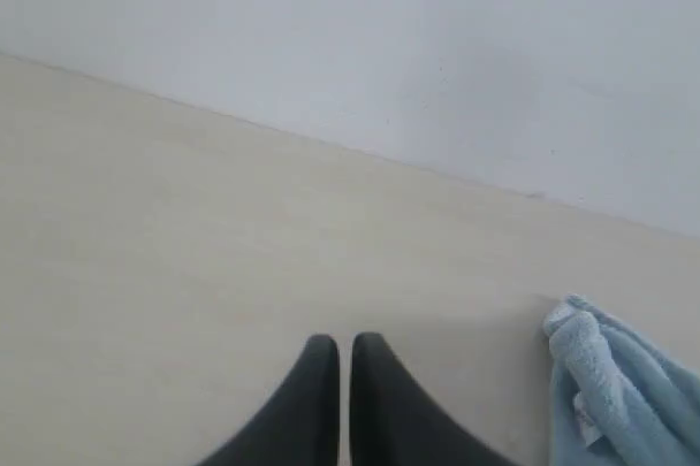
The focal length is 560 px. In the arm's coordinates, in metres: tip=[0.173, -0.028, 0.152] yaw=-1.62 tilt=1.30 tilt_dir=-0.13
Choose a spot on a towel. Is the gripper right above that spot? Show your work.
Towel: pixel (634, 426)
Where the gripper would land: below the picture
Gap right in the picture ≈ 0.250 m
Gap up in the picture ≈ 0.162 m
Picture right, in the arm's axes = (cos(yaw), sin(yaw)) = (cos(-1.62), sin(-1.62)) = (-0.049, -0.999)
Picture up, in the arm's axes = (-sin(yaw), cos(yaw)) = (0.999, -0.049)
Move = gap right · picture right + gap up · picture up = 0.250 · (-0.049, -0.999) + 0.162 · (0.999, -0.049) = (0.150, -0.258) m
Goal = tip + move = (0.173, -0.028) + (0.150, -0.258) = (0.323, -0.286) m
Distance to move = √(0.150² + (-0.258)²) = 0.298 m
Lined up (within 0.02 m)? 0.298 ≥ 0.02, so no
